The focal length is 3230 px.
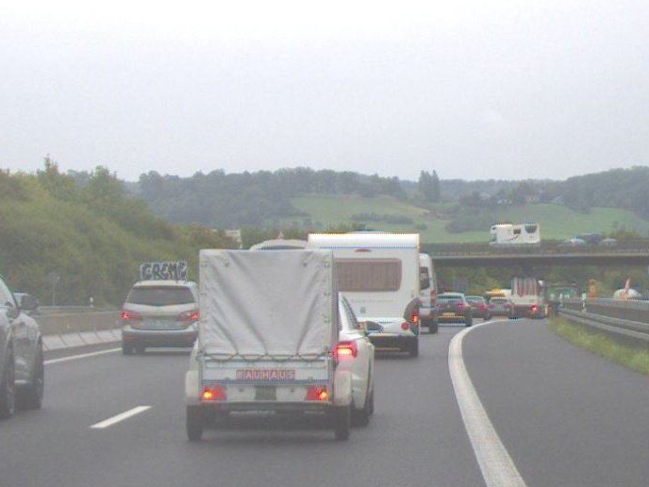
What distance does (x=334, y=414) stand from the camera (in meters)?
30.2

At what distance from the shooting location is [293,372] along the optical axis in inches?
1159

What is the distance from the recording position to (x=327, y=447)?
1152 inches

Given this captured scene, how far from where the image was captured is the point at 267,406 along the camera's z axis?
3035 cm

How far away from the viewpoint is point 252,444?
29442mm

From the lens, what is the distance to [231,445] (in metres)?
29.3
